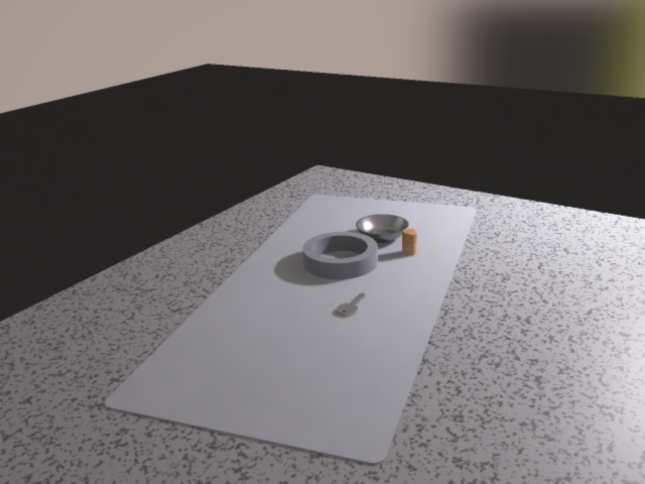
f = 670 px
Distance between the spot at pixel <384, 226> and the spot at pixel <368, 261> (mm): 145
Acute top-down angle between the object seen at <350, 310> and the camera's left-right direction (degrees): 59
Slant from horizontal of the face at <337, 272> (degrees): 90
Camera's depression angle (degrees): 24
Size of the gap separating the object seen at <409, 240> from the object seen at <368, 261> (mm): 38
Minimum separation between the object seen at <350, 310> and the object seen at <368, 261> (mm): 48
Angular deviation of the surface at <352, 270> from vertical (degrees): 0
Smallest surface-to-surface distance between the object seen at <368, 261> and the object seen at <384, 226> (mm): 11
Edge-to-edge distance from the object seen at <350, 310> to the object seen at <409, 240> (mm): 127
